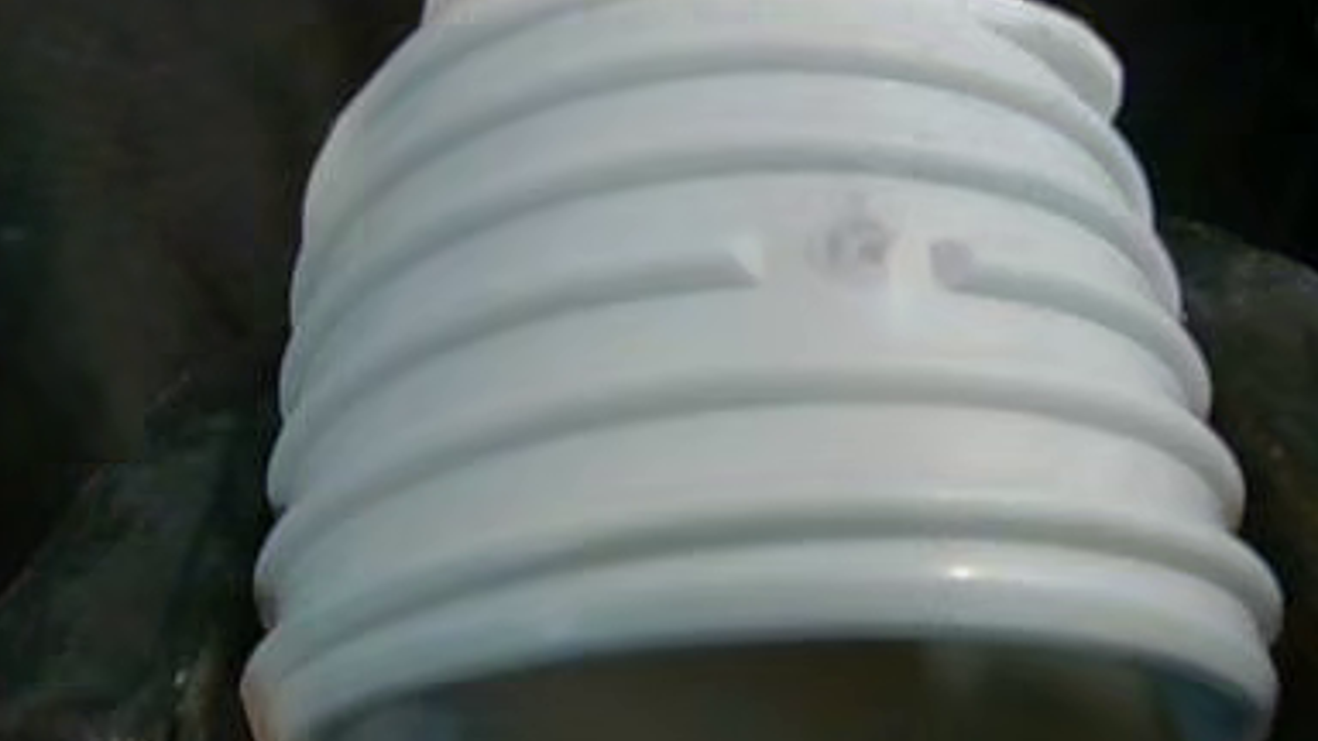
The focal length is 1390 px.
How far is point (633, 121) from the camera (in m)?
0.061
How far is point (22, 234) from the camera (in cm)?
10.8
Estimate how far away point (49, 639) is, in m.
0.061
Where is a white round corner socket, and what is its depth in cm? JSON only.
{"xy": [756, 488], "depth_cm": 5.3}
